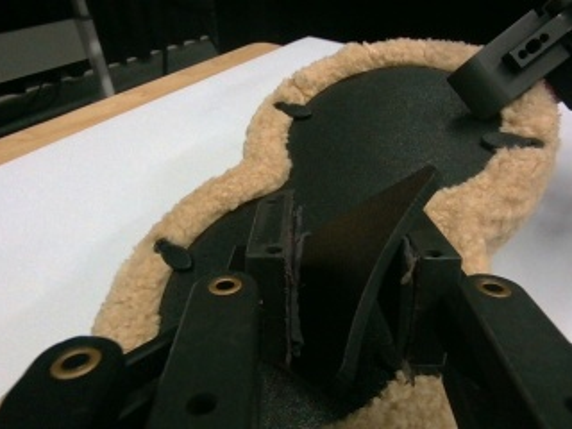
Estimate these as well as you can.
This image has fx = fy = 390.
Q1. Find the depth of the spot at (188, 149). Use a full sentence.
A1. The depth of the spot at (188, 149) is 32.5 cm.

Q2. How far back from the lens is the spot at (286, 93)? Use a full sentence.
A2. The spot at (286, 93) lies at roughly 19.7 cm from the camera.

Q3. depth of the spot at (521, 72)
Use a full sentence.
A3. The spot at (521, 72) sits 15.4 cm from the camera.

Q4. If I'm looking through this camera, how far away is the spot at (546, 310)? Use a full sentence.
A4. The distance from the camera to the spot at (546, 310) is 19.8 cm.

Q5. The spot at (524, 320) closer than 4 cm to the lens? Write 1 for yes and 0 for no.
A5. 0

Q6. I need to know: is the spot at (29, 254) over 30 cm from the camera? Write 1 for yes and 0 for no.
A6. 0

